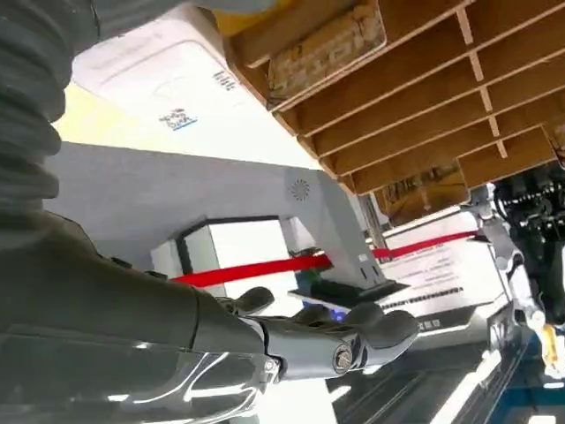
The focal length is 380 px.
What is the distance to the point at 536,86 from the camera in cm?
19.9

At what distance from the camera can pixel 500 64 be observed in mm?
189

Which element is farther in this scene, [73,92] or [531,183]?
[531,183]

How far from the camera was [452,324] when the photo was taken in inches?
286.07

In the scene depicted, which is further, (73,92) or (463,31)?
(73,92)

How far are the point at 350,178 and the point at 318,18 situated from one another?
0.417 feet

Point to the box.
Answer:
[489,79]

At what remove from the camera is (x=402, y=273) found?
784.4 centimetres

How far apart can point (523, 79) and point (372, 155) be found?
0.312 feet

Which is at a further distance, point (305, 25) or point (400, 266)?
point (400, 266)

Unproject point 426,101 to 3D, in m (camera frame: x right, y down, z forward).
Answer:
(0.081, -0.062, 0.207)

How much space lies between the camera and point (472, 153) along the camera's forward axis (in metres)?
0.25

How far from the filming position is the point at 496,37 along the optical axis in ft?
0.56

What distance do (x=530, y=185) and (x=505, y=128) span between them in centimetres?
201.2

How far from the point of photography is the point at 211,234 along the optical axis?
11.660 ft

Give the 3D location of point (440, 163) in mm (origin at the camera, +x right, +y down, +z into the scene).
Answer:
(106, -32, 246)

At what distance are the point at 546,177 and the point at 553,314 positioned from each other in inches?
28.21

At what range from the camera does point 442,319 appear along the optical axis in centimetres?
736.7
